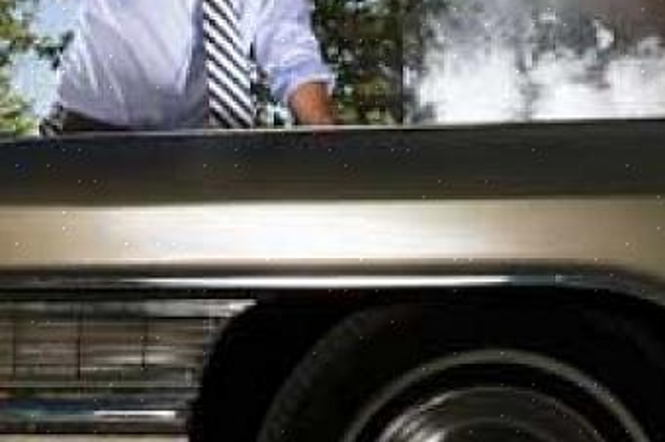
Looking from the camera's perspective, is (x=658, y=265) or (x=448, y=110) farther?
(x=448, y=110)

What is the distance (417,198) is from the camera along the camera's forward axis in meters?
3.46

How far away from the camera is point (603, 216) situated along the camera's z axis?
135 inches

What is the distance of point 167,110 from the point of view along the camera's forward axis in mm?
4546

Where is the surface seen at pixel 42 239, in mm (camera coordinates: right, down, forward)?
(-498, 32, 3591)

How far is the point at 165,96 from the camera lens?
4.53 metres

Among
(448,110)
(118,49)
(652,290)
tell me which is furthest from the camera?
(448,110)

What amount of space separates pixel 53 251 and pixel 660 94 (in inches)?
72.9

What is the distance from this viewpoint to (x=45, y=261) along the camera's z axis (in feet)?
11.7

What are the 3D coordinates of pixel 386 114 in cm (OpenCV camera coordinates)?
(49, -97, 1912)

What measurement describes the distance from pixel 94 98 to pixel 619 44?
134cm

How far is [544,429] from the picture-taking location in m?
3.44

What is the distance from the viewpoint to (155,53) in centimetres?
450

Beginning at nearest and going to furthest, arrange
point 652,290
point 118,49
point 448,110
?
point 652,290, point 118,49, point 448,110

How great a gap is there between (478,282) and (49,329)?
0.74m

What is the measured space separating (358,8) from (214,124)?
17.8 m

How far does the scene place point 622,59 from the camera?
512 centimetres

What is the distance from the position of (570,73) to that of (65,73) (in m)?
1.34

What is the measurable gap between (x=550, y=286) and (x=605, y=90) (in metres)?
2.12

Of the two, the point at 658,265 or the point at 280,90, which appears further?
the point at 280,90

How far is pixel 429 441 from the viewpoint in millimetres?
3454

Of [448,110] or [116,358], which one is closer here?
[116,358]

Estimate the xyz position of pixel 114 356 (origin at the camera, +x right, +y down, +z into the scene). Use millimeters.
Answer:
(-369, 230, 3552)
